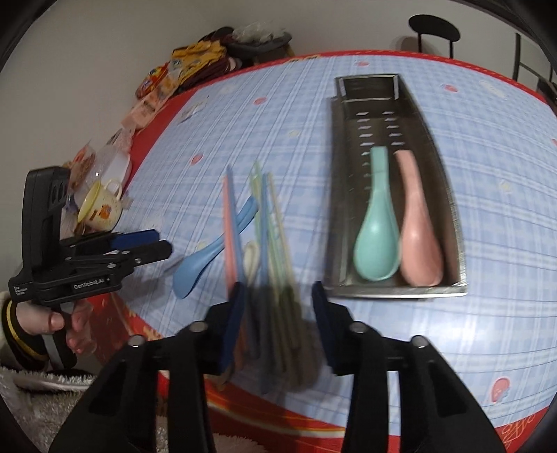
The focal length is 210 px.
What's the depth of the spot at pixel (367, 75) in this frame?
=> 22 centimeters
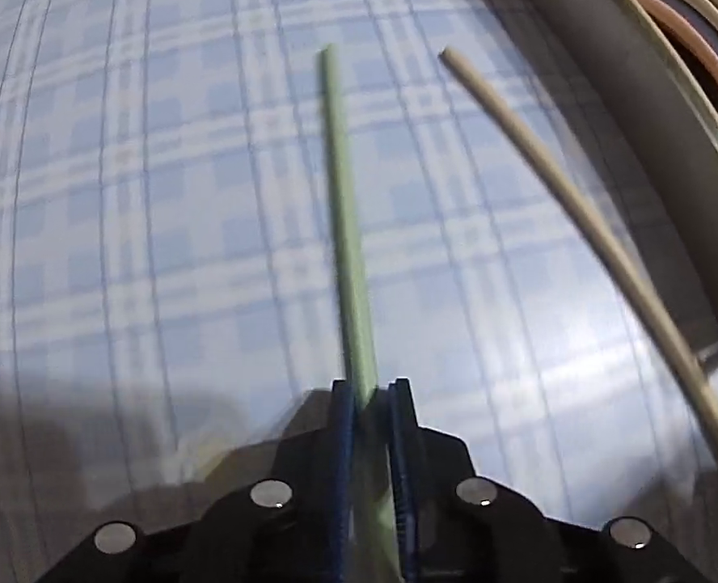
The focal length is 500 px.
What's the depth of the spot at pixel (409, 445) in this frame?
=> 9 centimeters
